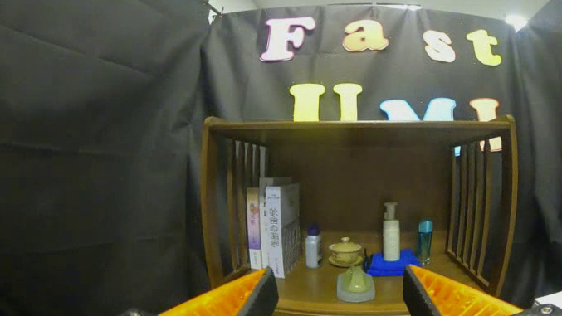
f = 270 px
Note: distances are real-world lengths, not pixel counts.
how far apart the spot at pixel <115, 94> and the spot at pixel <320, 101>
I'd say 90.9 cm.
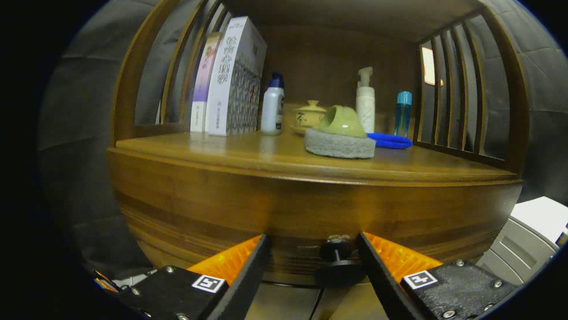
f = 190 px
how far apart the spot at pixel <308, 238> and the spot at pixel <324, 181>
I'd say 5.9 cm.
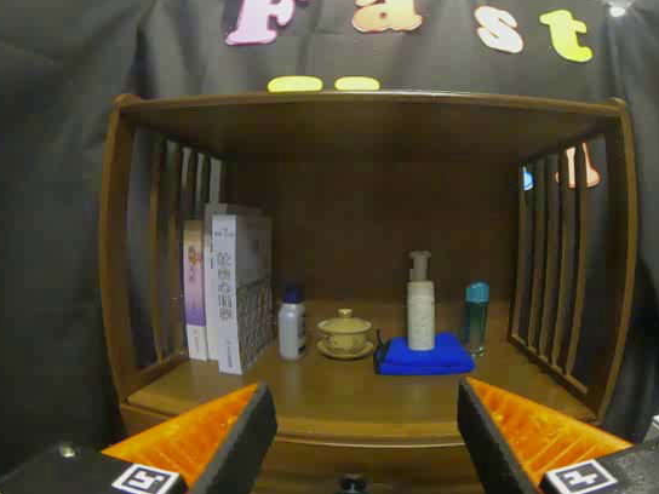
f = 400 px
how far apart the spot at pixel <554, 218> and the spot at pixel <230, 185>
I'd say 56.2 cm.
